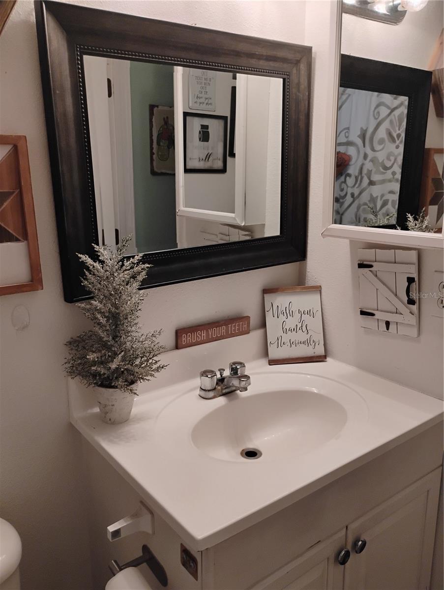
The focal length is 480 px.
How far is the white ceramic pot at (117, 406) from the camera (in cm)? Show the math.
Edge pixels: (95, 395), (135, 395)
True size ≈ 10.0 cm
Size in the image = 135 − 95 = 40 px
Depth = focal length × true size ÷ size in the image = 480 × 10.0 ÷ 40 = 120.0 cm
